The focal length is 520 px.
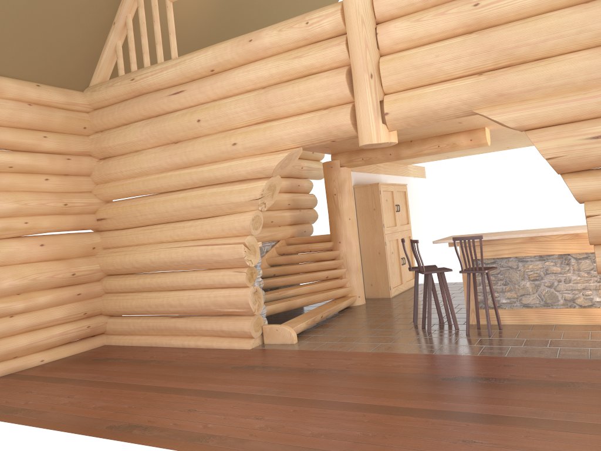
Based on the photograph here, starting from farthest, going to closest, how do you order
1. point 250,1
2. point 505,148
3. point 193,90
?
1. point 505,148
2. point 250,1
3. point 193,90

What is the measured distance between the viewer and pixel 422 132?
8783 millimetres

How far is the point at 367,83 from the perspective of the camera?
6338 mm

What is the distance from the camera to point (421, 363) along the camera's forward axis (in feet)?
19.3

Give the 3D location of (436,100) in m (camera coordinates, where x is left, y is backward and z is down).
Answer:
(-1.57, -6.01, -1.44)

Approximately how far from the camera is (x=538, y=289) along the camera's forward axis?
7.18 m

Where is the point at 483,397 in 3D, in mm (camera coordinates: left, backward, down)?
(-1631, -4629, 1532)

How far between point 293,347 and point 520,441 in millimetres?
3945

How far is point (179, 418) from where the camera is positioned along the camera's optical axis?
493cm

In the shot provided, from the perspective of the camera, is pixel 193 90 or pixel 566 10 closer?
pixel 566 10

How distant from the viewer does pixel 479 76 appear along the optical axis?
5.82 meters

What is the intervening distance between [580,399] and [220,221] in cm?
517

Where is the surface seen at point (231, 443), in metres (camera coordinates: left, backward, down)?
(0.56, -4.21, 1.76)

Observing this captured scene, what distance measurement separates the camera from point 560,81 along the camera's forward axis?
17.7 ft

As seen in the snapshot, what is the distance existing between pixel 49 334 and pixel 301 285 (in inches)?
170

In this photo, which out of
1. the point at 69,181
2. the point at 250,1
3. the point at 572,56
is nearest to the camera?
the point at 572,56

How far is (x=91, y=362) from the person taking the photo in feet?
25.3

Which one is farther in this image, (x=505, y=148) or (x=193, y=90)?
(x=505, y=148)

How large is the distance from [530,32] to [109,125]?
21.8ft

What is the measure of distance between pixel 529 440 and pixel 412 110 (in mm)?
3804

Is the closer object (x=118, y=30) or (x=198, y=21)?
(x=118, y=30)

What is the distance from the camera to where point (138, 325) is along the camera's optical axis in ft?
28.4

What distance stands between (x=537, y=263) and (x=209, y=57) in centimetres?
551
